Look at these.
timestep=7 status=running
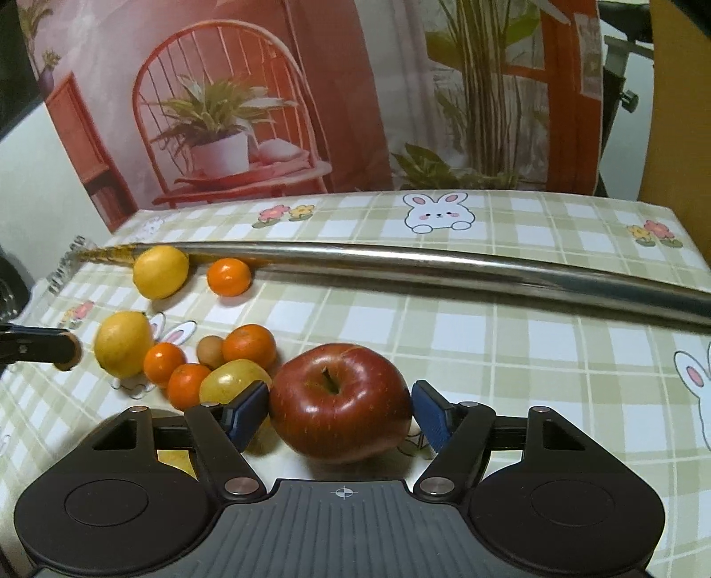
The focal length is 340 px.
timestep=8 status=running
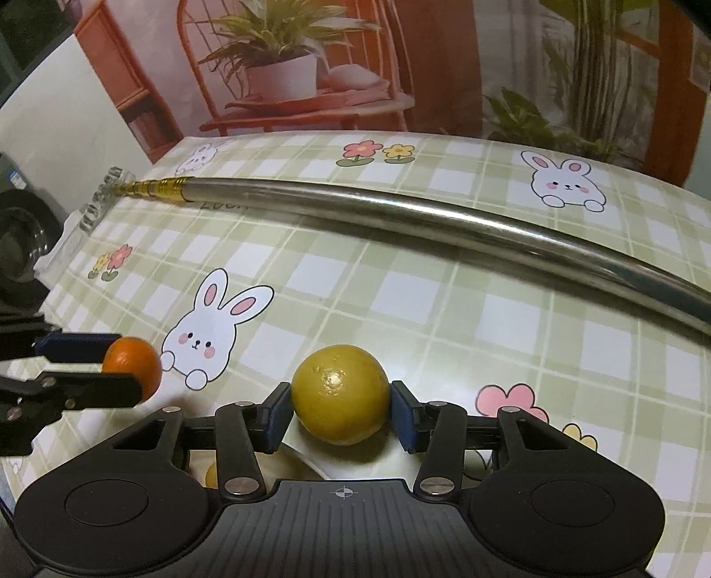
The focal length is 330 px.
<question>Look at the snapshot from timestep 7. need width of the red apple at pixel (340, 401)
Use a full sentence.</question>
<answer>To fit around the red apple at pixel (340, 401), the fingers should spread 0.056 m.</answer>
